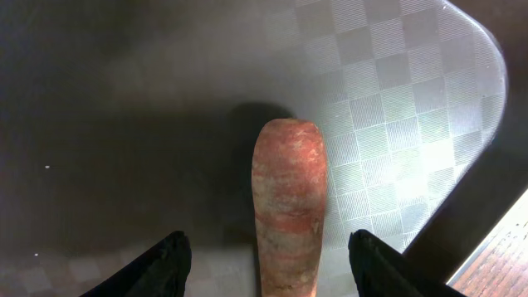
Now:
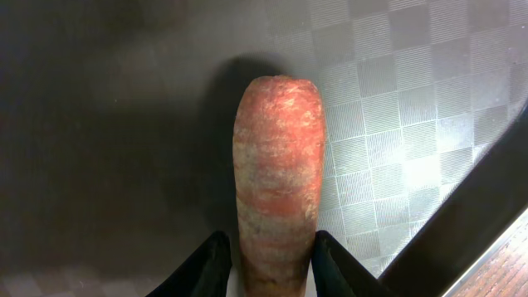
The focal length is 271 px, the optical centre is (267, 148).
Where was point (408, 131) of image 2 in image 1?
[397, 156]
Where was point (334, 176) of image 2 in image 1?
[335, 195]
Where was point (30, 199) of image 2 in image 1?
[79, 222]
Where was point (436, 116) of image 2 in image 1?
[420, 142]
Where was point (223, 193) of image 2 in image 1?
[241, 213]
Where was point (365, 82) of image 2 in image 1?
[357, 117]
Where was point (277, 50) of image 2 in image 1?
[282, 94]
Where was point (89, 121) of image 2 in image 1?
[128, 157]
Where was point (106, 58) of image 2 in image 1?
[142, 106]
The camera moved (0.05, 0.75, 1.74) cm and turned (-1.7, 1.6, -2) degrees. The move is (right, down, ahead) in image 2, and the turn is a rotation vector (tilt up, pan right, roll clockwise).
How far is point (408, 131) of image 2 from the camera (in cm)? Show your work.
Match in image 1: (397, 156)
Lens distortion: small
Without the rotation = (397, 156) rotated by (1.7, -1.6, 2) degrees = (388, 152)
Disparity in y = 152 - 131 = 21 px
Pixels from centre = 152 - 148 = 4 px
Depth = (focal length · move down - pixels from centre · move ahead) / disparity = (271 · 0.75 - 4 · 1.74) / 21 = (203.25 - 6.96) / 21 = 196.29 / 21 = 9.3 cm
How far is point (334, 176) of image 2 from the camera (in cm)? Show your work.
Match in image 1: (335, 195)
Lens distortion: small
Without the rotation = (335, 195) rotated by (1.7, -1.6, 2) degrees = (325, 189)
Disparity in y = 189 - 176 = 13 px
Pixels from centre = 189 - 148 = 41 px
Depth = (focal length · move down - pixels from centre · move ahead) / disparity = (271 · 0.75 - 41 · 1.74) / 13 = (203.25 - 71.34) / 13 = 131.91 / 13 = 10.1 cm
